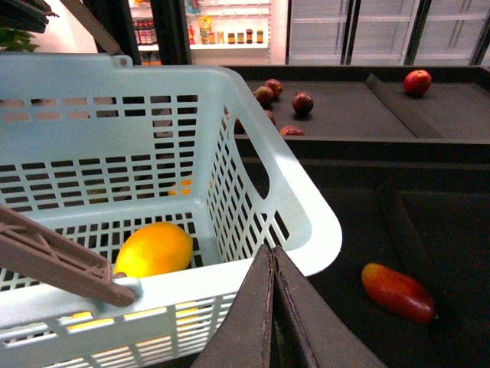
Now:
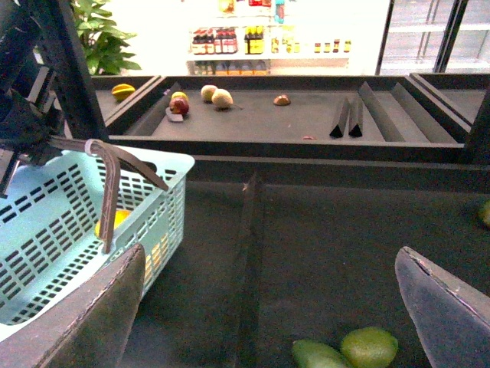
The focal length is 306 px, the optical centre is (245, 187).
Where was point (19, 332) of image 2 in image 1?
on the gripper
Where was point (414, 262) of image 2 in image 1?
on the gripper
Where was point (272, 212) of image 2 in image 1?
hidden
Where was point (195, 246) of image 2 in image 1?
hidden
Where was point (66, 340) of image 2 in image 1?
on the gripper
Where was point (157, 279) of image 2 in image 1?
hidden
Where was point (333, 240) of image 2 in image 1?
hidden
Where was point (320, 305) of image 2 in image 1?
hidden
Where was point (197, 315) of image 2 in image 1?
hidden
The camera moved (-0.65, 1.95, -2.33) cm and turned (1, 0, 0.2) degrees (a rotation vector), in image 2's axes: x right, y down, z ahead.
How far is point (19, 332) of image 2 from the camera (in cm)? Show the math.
Same point in image 1: it moves with the camera, so can't triangulate
Estimated depth ≈ 6.3 cm
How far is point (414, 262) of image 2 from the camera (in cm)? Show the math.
Same point in image 1: it moves with the camera, so can't triangulate
Estimated depth ≈ 9.0 cm
